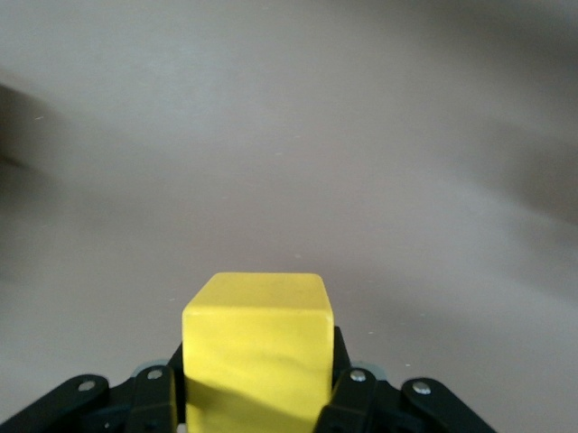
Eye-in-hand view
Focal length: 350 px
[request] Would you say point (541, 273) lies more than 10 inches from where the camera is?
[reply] yes
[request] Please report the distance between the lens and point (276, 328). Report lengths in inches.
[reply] 4.7 inches
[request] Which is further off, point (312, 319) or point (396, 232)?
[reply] point (396, 232)
